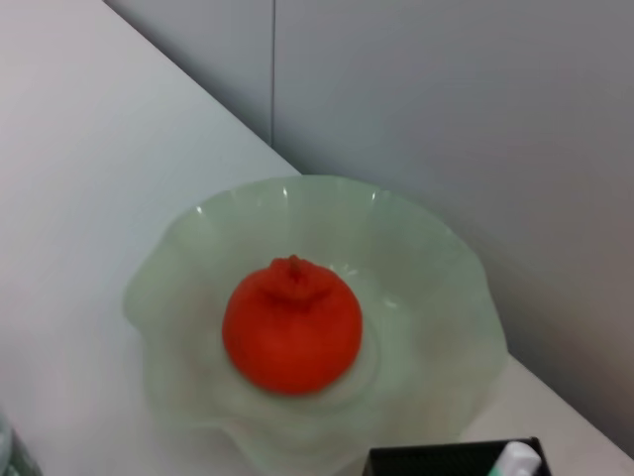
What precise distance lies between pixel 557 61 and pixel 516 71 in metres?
0.03

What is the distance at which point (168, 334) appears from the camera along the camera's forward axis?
34.8 cm

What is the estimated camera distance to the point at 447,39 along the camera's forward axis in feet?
1.15

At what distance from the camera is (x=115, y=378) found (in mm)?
367

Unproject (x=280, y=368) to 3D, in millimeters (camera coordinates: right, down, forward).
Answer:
(-24, 73, 341)

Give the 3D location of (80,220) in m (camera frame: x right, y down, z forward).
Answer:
(-0.182, -0.014, 0.453)

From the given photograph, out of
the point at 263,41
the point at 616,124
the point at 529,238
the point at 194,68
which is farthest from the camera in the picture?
the point at 194,68

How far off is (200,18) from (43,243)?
0.25 metres

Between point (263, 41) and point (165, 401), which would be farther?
point (263, 41)

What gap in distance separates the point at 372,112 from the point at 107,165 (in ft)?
0.74

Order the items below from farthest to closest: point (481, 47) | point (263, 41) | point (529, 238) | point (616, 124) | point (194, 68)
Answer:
point (194, 68) → point (263, 41) → point (529, 238) → point (481, 47) → point (616, 124)

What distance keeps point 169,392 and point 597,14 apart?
281 millimetres

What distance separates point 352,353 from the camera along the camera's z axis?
0.36m

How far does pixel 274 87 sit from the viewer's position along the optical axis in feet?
1.70

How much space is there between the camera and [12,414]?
34.8 cm

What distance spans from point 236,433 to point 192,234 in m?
0.14

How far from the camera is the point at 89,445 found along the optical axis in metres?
0.34

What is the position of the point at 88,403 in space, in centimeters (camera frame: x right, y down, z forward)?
(-13.8, 9.6, 35.5)

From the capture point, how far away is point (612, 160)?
0.31m

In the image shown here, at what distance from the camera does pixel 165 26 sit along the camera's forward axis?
2.015ft

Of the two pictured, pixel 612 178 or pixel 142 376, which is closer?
pixel 612 178

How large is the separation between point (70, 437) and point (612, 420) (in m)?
0.34

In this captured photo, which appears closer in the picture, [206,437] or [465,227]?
[206,437]
